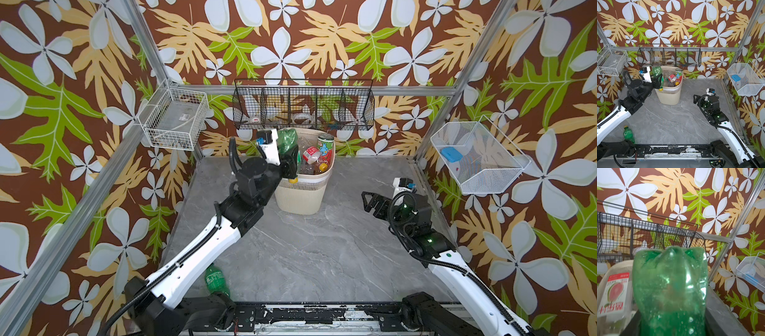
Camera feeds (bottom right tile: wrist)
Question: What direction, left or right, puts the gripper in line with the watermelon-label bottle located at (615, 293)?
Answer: From what I can see, left.

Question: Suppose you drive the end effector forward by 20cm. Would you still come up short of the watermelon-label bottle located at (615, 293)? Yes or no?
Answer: No.

